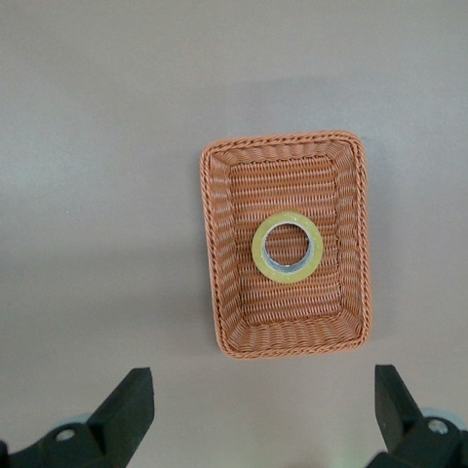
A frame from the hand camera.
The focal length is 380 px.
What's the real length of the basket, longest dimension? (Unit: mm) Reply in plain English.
A ruler laid along the basket would read about 339 mm.
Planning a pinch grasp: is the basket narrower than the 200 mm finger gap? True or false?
false
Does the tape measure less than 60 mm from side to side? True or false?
false
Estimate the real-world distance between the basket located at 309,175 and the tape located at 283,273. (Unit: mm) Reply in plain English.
The direct distance between the basket located at 309,175 and the tape located at 283,273 works out to 166 mm.
